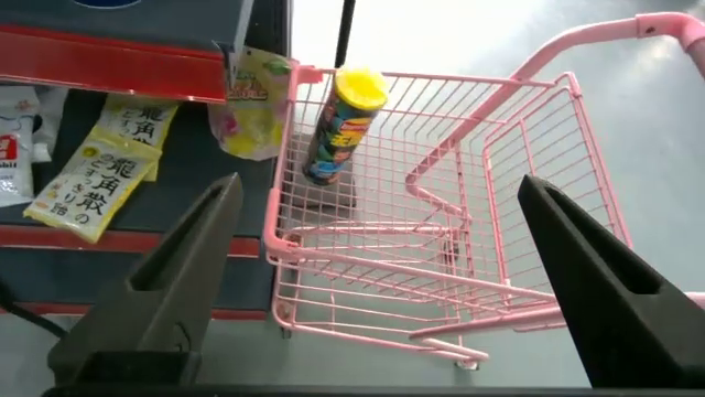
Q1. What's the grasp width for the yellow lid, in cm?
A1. 6.0 cm

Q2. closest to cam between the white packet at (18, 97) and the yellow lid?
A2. the yellow lid

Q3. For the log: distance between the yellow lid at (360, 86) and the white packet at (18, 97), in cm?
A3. 61.1 cm

